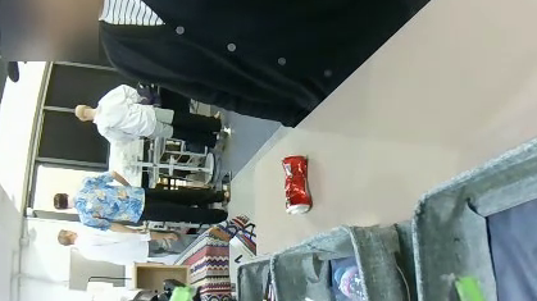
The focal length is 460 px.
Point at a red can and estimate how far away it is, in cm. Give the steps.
Pixel: (297, 197)
Edge pixels: (295, 156), (299, 213)
Apparent size = √((299 - 295)² + (213 - 156)²) = 57 px
Physical size ≈ 12.4 cm
Depth = focal length × physical size / apparent size = 460 × 12.4 / 57 = 100.1 cm
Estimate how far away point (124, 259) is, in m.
4.488
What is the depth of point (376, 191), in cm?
75.3
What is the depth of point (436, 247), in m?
0.526
